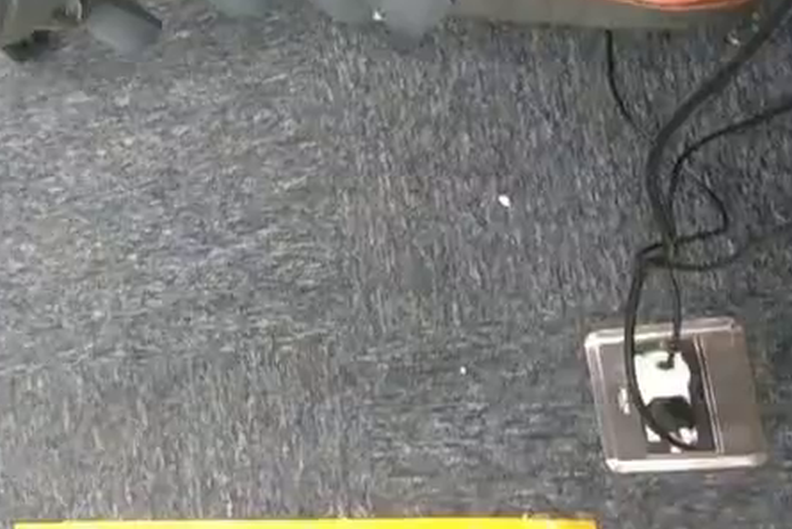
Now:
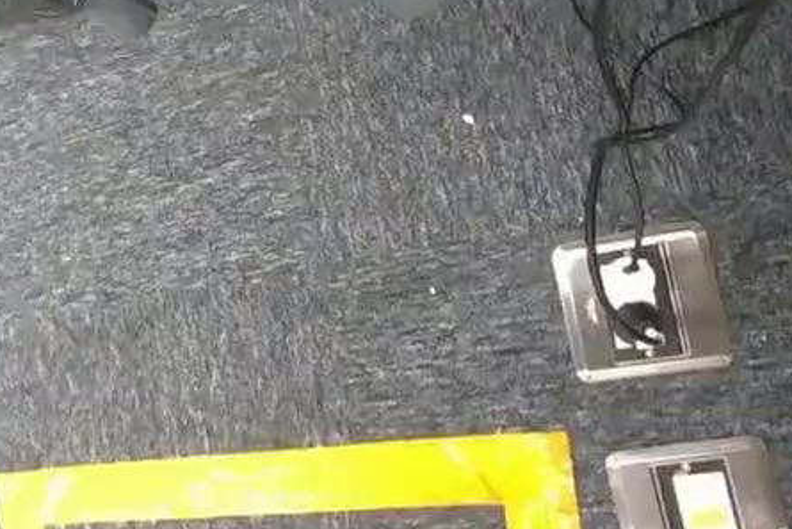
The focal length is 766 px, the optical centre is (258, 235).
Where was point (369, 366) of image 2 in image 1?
[396, 440]
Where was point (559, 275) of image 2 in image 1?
[592, 362]
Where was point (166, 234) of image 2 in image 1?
[197, 296]
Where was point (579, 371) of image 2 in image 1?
[609, 460]
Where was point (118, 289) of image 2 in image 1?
[148, 347]
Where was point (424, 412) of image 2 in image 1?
[450, 491]
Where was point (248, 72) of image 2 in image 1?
[285, 140]
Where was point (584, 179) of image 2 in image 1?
[619, 267]
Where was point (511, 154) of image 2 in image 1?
[547, 238]
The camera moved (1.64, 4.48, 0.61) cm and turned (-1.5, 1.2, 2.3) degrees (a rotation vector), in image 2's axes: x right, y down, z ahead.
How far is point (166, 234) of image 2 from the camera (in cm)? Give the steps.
In image 1: (197, 296)
Lens distortion: small
Without the rotation = (197, 296) rotated by (1.5, -1.2, -2.3) degrees = (183, 279)
Shift in y = 279 - 234 = 45 px
Pixels from centre = 279 - 235 = 44 px
Depth = (focal length × move down - pixels from centre × move ahead) / shift = (766 × 4.48 - 44 × 0.61) / 45 = (3431.68 - 26.84) / 45 = 3404.84 / 45 = 75.7 cm
